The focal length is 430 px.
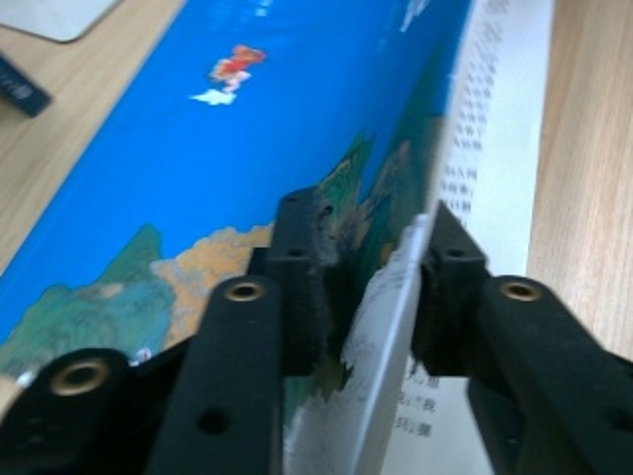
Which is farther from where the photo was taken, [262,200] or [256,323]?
[262,200]

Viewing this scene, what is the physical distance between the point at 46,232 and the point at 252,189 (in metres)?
0.092

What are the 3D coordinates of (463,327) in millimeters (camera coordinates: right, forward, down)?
(29, 82, 17)

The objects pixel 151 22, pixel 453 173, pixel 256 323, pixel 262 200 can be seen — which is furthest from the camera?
pixel 151 22

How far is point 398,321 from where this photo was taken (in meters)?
0.079

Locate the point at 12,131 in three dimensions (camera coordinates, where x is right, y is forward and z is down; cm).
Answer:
(-15.8, 22.8, -5.5)

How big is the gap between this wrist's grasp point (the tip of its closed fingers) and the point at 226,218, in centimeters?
8.4

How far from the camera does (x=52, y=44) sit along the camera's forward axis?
0.853 ft

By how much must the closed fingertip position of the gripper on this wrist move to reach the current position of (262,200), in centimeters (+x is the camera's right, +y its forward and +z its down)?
(-3.6, 6.8, -1.7)

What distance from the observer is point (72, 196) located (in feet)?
0.644

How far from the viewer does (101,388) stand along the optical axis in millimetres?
59

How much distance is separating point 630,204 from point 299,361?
0.153 meters

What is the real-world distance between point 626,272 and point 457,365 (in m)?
0.107

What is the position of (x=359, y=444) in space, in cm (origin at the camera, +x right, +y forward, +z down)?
(0.7, 7.0, 3.4)

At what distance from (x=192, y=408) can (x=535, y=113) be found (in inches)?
6.27

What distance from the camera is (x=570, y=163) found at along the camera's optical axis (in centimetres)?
17.4

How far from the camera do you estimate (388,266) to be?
8.9cm

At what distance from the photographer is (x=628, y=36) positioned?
0.669 ft

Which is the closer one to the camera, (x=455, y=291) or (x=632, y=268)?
(x=455, y=291)

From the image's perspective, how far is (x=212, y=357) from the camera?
0.061 meters

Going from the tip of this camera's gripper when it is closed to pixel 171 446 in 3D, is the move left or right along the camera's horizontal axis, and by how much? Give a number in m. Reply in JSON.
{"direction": "left", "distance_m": 0.030}

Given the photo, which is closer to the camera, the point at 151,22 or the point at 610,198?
the point at 610,198

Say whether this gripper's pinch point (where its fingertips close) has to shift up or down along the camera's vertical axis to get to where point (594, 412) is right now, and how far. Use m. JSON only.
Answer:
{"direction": "down", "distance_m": 0.019}

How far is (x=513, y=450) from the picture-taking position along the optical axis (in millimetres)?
64

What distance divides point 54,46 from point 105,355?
0.870 feet

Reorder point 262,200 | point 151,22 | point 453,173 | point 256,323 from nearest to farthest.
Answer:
point 256,323
point 453,173
point 262,200
point 151,22

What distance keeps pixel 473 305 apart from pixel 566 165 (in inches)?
4.98
